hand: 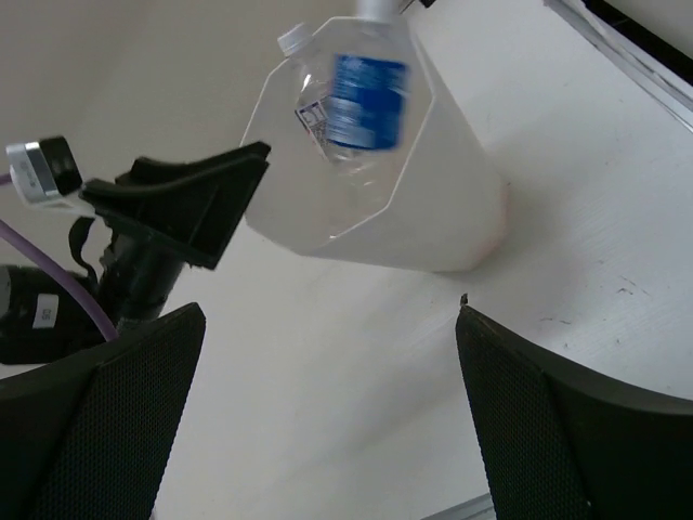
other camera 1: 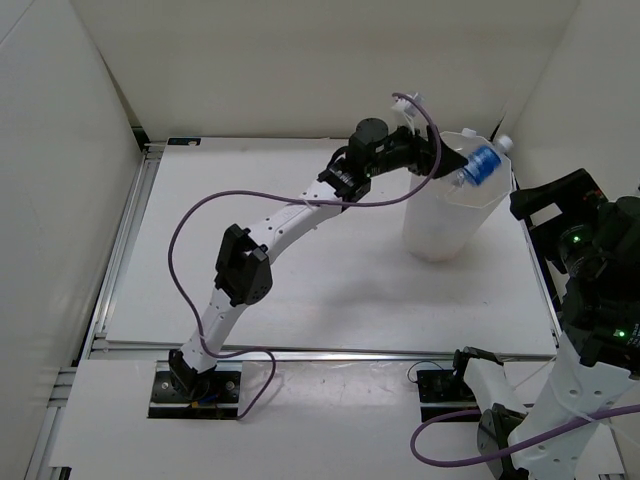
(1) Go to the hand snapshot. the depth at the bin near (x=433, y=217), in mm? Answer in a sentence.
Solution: It's 373 mm away.
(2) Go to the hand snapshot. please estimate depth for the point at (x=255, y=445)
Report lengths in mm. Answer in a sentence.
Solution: The depth is 743 mm.
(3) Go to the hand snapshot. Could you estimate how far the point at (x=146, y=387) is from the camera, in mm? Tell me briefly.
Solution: Maybe 108 mm.
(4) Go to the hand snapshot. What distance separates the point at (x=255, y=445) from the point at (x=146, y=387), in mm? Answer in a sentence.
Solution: My estimate is 705 mm.
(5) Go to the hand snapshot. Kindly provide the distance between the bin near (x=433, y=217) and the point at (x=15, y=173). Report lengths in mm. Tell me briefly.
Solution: Close to 324 mm.
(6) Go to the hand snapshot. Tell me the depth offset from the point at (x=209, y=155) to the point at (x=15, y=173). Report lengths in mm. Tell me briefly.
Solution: About -529 mm.
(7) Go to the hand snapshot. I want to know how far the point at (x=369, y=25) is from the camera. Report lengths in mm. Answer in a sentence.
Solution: The depth is 367 mm.
